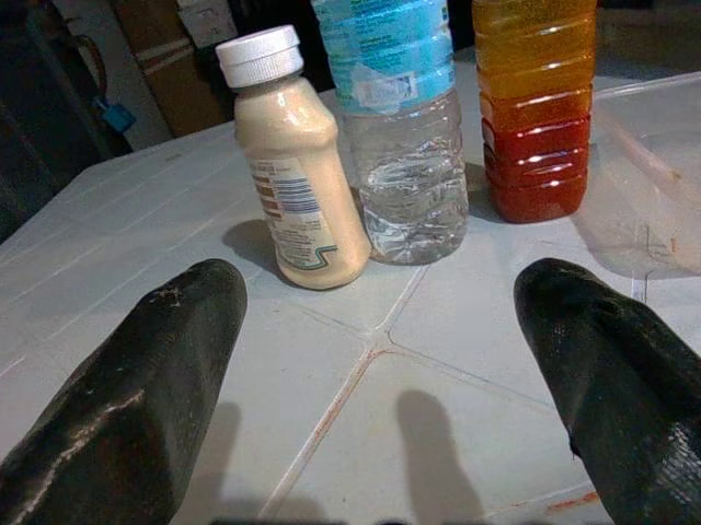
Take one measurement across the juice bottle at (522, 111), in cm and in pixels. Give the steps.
Physical size ≈ 5.6 cm
Edges: (482, 111), (589, 111)
Size in pixels = 589 − 482 = 107 px
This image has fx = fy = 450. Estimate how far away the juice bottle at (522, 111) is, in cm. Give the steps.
Distance = focal length × physical size / size in pixels = 450 × 5.6 / 107 = 23.6 cm
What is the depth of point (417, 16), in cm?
19.5
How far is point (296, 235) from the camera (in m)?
0.243
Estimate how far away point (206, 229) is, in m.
0.377
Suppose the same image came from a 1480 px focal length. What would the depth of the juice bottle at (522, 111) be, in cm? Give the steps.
Distance = focal length × physical size / size in pixels = 1480 × 5.6 / 107 = 77.5 cm
